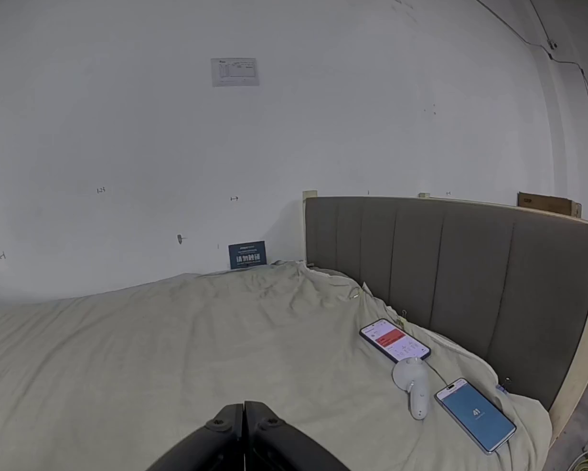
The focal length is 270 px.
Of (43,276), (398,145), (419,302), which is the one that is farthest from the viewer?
(398,145)

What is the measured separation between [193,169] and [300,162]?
0.510 m

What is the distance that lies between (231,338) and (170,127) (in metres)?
0.987

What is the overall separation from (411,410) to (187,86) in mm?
1399

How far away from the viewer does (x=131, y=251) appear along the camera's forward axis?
1086 mm

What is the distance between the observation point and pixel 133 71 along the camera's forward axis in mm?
997

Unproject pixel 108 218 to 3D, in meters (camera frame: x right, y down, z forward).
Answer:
(-0.822, -0.111, 1.035)

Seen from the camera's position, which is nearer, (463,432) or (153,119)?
(463,432)

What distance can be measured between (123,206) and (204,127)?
0.511 metres

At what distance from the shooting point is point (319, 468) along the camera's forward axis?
0.172 ft

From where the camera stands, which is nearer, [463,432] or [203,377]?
[463,432]

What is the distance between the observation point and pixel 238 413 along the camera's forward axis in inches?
3.34

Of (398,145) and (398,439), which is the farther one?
(398,145)

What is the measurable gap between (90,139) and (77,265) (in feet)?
1.960

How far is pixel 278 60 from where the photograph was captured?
1.239 m

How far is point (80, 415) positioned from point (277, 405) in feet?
1.175

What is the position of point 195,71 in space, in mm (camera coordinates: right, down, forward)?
(-424, -802, 1104)

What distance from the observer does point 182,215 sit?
1.160m

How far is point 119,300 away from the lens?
861mm

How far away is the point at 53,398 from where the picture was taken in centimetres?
31.3

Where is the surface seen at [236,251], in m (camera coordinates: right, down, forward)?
(-0.270, 0.074, 1.267)

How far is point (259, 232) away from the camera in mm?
1299

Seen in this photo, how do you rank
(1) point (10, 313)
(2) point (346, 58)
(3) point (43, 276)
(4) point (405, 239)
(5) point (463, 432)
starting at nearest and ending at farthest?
1. (5) point (463, 432)
2. (4) point (405, 239)
3. (1) point (10, 313)
4. (3) point (43, 276)
5. (2) point (346, 58)
